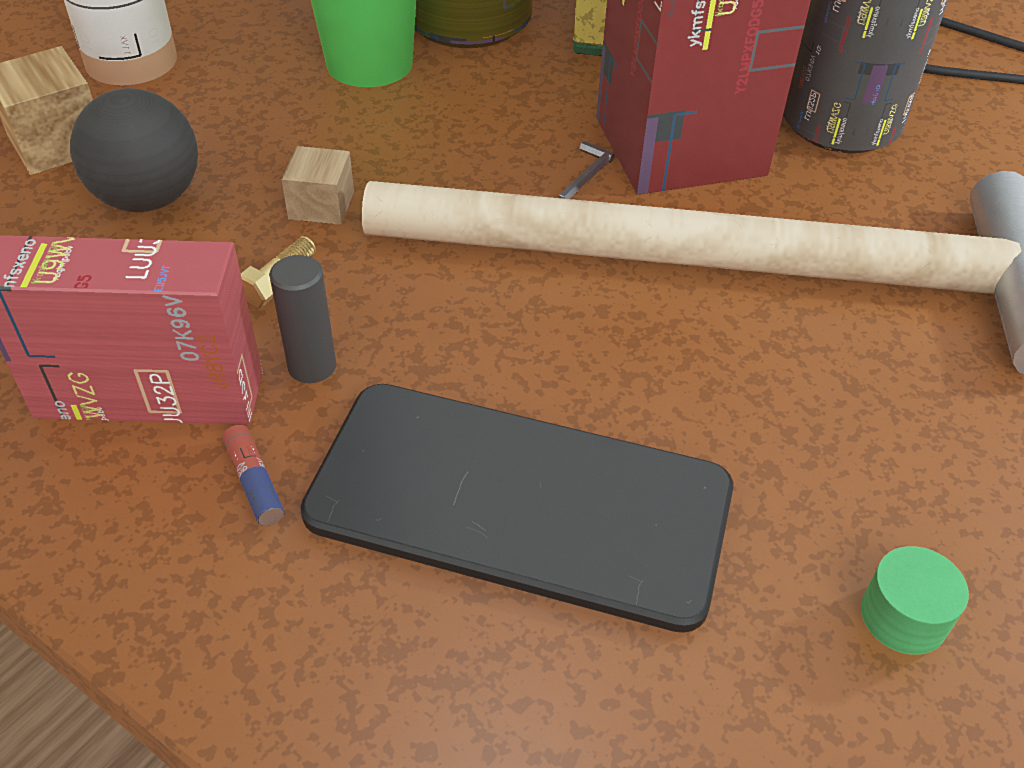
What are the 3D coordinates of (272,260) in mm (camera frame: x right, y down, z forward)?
(-107, -55, 476)

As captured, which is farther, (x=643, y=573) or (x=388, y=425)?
(x=388, y=425)

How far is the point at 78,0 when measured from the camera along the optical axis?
1.816 ft

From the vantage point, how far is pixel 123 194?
1.591ft

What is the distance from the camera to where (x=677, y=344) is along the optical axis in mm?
463

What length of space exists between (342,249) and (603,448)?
0.555 ft

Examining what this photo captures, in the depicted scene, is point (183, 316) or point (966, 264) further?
point (966, 264)

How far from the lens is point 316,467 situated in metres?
0.414

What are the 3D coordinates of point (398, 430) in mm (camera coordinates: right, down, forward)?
(-44, 18, 417)

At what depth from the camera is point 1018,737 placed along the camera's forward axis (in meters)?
0.346

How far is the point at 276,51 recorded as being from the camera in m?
0.615

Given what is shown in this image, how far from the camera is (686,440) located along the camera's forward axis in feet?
1.401

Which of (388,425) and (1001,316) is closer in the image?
(388,425)

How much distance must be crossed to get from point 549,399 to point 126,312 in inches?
6.58

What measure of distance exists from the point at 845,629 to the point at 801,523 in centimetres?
4.5

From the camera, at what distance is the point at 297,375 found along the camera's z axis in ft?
1.443

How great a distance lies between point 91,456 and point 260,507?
7.9 centimetres
